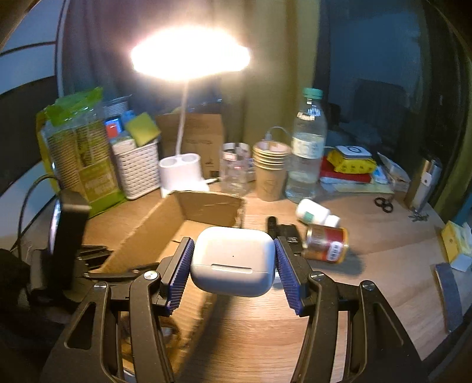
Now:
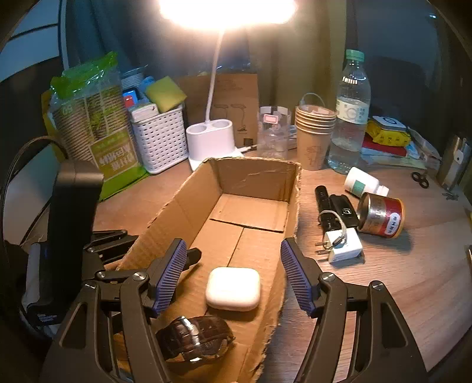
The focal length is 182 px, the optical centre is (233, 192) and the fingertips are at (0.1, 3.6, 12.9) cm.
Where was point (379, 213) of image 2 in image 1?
[319, 242]
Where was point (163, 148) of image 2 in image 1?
[140, 177]
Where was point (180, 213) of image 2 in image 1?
[147, 235]
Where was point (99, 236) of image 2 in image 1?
[84, 249]
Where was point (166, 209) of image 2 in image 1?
[136, 231]
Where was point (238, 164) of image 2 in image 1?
[196, 197]
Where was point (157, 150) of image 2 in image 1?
[134, 179]
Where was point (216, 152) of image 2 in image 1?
[184, 183]
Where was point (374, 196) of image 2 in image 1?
[316, 227]
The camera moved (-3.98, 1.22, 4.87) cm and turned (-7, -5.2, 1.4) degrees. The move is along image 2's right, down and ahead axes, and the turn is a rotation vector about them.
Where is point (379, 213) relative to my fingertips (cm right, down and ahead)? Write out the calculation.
Same point in image 1: (319, 242)
Lens distortion: too large to triangulate
Depth by eye ≈ 16.7 cm
Right of the camera ≈ 17.9 cm
Down from the camera ≈ 2.6 cm
Offset = (right, down, depth) − fingertips = (17.9, 2.6, 16.7) − (0.1, 3.6, 12.9) = (17.8, -1.0, 3.8) cm
Would closing now pinch that exact spot? no
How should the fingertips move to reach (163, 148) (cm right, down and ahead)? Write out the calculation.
Same point in image 1: (140, 177)
Lens distortion: small
Without the rotation = (140, 177) rotated by (7, 5.2, -1.4) degrees = (158, 157)
Shift in y = 157 − 148 = 9 px, too small to triangulate
Depth by eye ≈ 32.6 cm
Right of the camera ≈ -13.3 cm
Down from the camera ≈ -8.6 cm
Offset = (right, down, depth) − fingertips = (-13.3, -8.6, 32.6) − (0.1, 3.6, 12.9) = (-13.4, -12.2, 19.7) cm
Would closing now pinch that exact spot? no
